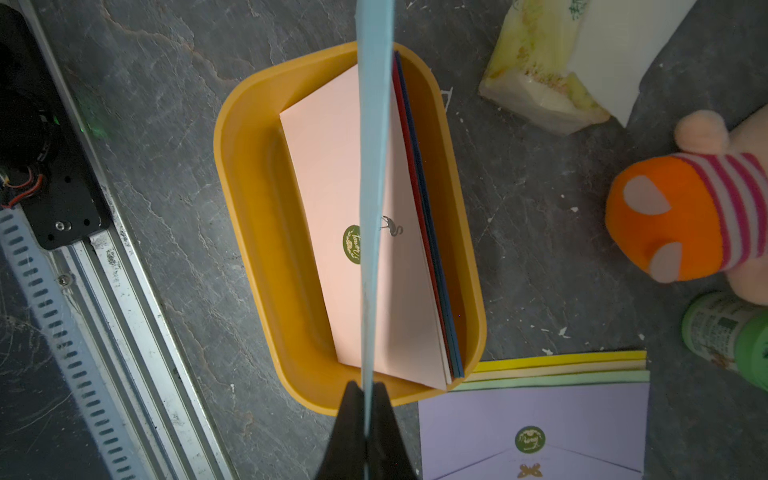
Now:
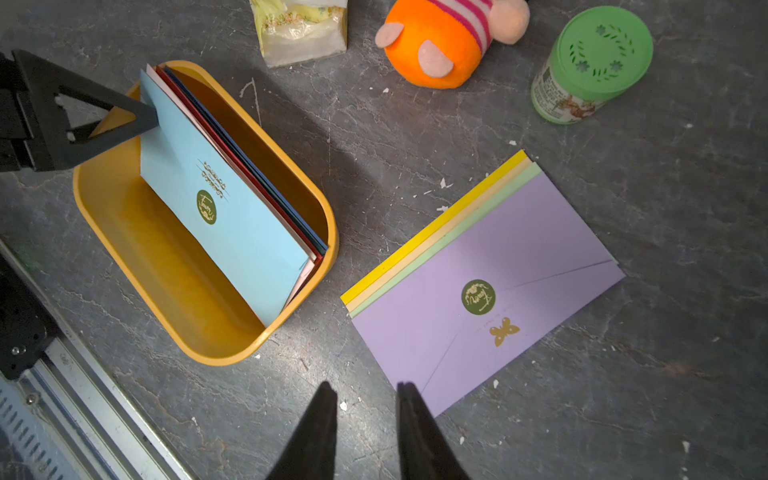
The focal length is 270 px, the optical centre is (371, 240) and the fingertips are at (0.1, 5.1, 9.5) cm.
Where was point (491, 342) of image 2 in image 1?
[516, 473]
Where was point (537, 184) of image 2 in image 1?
[638, 387]
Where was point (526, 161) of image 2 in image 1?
[642, 362]
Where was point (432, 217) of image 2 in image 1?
[534, 353]
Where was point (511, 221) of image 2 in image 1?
[597, 404]
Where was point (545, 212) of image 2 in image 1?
[625, 410]
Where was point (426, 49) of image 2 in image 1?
[670, 250]
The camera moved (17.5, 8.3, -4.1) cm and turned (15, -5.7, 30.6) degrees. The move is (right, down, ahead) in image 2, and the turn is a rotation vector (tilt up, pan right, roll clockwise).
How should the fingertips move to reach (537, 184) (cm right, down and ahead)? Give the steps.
In image 1: (638, 387)
Lens distortion: small
Without the rotation = (638, 387) rotated by (-15, 5.7, -30.6) degrees = (808, 296)
Disparity in x = 808 − 537 = 271 px
Pixels from centre = 808 − 371 = 437 px
Depth = (focal length × move right − pixels from centre × move ahead) / disparity = (270 × 17.5 − 437 × (-4.1)) / 271 = (4725 − (-1791.7)) / 271 = 6516.7 / 271 = 24.0 cm
Right of the camera ≈ 14.8 cm
Down from the camera ≈ -4.7 cm
Offset = (right, down, depth) − fingertips = (14.8, -4.7, 24.0) − (0.1, 5.1, 9.5) = (14.7, -9.8, 14.5) cm
Between the fingers? no
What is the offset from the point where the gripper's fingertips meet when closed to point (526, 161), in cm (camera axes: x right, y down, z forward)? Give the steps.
In image 1: (642, 362)
Lens distortion: small
Without the rotation = (642, 362) rotated by (-15, 5.7, -30.6) degrees = (784, 266)
Disparity in x = 784 − 526 = 258 px
Pixels from centre = 784 − 371 = 413 px
Depth = (focal length × move right − pixels from centre × move ahead) / disparity = (270 × 17.5 − 413 × (-4.1)) / 258 = (4725 − (-1693.3)) / 258 = 6418.3 / 258 = 24.9 cm
Right of the camera ≈ 14.4 cm
Down from the camera ≈ -6.8 cm
Offset = (right, down, depth) − fingertips = (14.4, -6.8, 24.9) − (0.1, 5.1, 9.5) = (14.3, -11.9, 15.4) cm
Between the fingers? no
